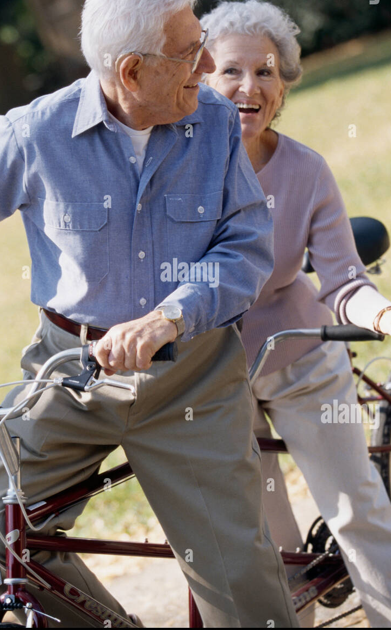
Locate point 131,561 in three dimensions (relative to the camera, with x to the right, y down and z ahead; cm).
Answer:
(-32, 122, 874)

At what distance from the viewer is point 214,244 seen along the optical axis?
4.74 meters

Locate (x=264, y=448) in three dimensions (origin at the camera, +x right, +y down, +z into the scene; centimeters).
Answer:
(23, 45, 594)

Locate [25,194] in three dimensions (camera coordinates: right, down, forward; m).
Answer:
(-0.45, -0.32, 4.68)

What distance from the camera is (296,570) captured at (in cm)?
628

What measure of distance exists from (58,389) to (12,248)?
68.3ft

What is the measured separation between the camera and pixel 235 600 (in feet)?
15.9

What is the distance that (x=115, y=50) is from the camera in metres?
4.45

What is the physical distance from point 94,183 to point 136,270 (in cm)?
25

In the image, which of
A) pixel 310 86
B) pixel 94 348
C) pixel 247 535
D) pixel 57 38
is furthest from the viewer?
pixel 57 38

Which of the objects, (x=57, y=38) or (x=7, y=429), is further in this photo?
(x=57, y=38)

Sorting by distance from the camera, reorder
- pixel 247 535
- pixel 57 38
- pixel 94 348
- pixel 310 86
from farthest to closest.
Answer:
pixel 57 38 → pixel 310 86 → pixel 247 535 → pixel 94 348

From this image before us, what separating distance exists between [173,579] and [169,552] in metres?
2.77

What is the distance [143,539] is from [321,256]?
143 inches

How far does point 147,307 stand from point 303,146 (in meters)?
1.36

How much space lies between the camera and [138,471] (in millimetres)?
4820

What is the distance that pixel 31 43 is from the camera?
163 feet

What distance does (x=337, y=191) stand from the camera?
5771mm

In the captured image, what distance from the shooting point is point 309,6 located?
41.4 metres

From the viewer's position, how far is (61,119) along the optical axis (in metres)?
4.64

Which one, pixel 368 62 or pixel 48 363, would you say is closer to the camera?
pixel 48 363

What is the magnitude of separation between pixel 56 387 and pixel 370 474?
1.60 metres

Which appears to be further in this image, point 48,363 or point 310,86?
point 310,86
